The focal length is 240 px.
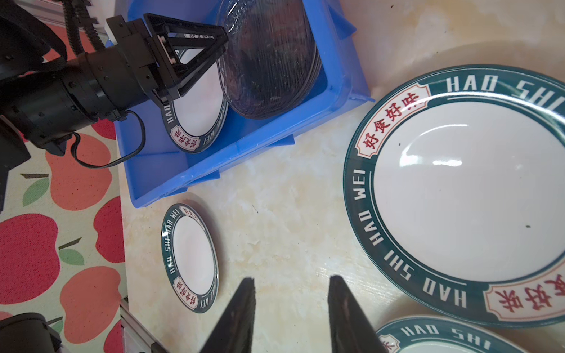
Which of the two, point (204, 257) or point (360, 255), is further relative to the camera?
point (204, 257)

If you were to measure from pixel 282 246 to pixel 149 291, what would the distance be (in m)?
0.46

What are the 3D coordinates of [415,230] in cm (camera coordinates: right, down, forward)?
(11.8, 4.4, 21.5)

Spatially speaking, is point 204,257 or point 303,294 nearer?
point 303,294

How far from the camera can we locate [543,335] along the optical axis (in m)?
0.17

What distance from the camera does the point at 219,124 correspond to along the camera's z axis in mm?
336

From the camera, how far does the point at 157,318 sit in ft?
1.99

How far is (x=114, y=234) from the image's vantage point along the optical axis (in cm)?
73.5

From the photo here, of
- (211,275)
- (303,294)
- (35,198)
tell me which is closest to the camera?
(303,294)

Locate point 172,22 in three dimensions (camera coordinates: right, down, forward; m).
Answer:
(-0.109, -0.144, 0.232)

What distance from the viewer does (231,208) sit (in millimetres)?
381

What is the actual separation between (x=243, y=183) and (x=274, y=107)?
0.13 metres

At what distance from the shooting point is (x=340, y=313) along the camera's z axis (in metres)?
0.08

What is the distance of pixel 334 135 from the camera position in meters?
0.26

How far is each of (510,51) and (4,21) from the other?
1.216 ft

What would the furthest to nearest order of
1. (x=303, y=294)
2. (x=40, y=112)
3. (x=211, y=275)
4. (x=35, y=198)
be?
(x=35, y=198) > (x=211, y=275) > (x=303, y=294) > (x=40, y=112)

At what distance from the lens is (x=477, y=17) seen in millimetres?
166

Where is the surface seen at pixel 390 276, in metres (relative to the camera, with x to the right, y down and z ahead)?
(0.098, 0.083, 0.222)

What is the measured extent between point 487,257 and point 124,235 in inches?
30.50

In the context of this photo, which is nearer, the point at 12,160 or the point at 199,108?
the point at 12,160

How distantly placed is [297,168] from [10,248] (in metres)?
0.70

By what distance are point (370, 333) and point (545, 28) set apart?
0.22 meters

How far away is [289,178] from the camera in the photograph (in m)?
0.30
